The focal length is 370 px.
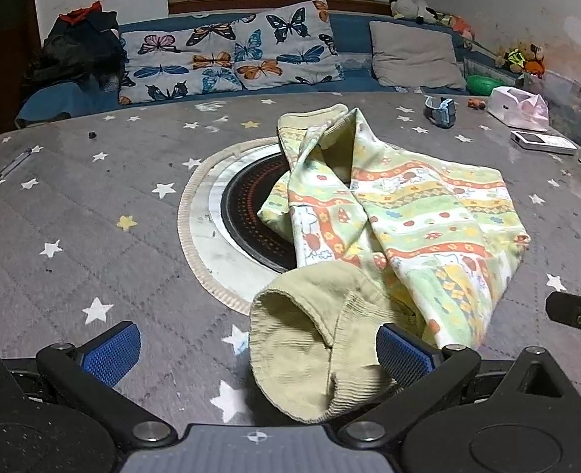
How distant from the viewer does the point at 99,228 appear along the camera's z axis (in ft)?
1.009

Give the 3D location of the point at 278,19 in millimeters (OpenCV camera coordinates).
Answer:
(-42, -1157, 1725)

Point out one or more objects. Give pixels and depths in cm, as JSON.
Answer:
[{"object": "small garment", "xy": [405, 215], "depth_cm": 30.1}, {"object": "round black insert", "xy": [247, 215], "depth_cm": 34.0}, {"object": "grey star-patterned table", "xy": [59, 235], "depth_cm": 29.8}]

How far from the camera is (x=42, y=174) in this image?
38.7cm

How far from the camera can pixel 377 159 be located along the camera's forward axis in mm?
363

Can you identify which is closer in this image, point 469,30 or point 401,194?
point 401,194

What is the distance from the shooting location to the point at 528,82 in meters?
1.561

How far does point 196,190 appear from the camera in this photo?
1.192 feet

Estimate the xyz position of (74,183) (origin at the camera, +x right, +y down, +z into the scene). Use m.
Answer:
(-0.246, -0.061, 0.368)

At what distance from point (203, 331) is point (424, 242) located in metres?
0.167

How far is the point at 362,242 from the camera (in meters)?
0.280

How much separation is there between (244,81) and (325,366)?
175.1 centimetres

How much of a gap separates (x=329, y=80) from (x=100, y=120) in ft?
5.186

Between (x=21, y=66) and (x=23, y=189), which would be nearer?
(x=23, y=189)

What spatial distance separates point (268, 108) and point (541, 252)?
440 mm

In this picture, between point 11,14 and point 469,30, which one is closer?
point 11,14

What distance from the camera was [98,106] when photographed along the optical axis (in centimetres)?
142.2

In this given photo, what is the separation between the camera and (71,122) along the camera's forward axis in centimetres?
52.9
